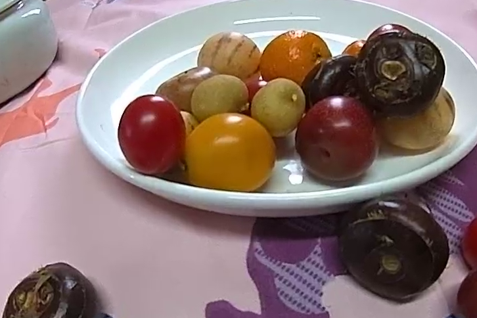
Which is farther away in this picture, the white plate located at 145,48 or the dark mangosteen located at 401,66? white plate
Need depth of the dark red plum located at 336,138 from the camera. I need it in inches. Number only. 6.9
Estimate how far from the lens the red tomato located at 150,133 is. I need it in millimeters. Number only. 152
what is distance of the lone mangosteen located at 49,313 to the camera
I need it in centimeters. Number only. 13.1
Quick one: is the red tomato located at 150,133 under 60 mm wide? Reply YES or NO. YES
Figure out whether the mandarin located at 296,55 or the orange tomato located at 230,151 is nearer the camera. orange tomato
